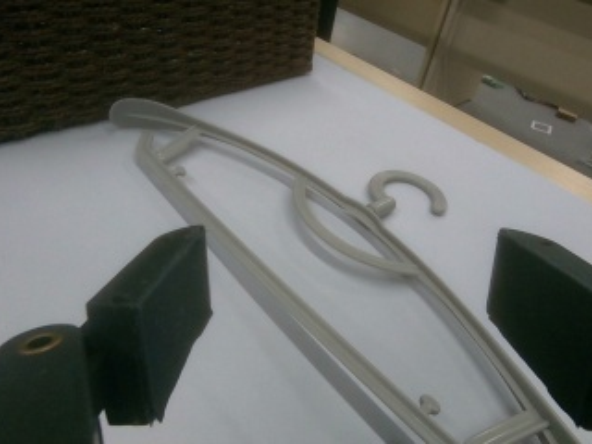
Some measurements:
**Given the surface at (463, 406) and the surface at (404, 280), return the one farther from the camera.**
The surface at (404, 280)

**Given the surface at (104, 50) and the bar @ (328, 235), return the one farther from the camera.**
The surface at (104, 50)

**Given the surface at (550, 24) and the surface at (459, 202), return the one farther from the camera.**
The surface at (550, 24)

**Given the surface at (565, 169) and the surface at (330, 263), return the one farther from the camera.**
The surface at (565, 169)

**How far do you reckon the bar @ (328, 235) is from the surface at (404, 280)?**
About 5.7 centimeters

**Between the surface at (330, 263) and the surface at (459, 202), how far is it?**
About 13.9 centimeters

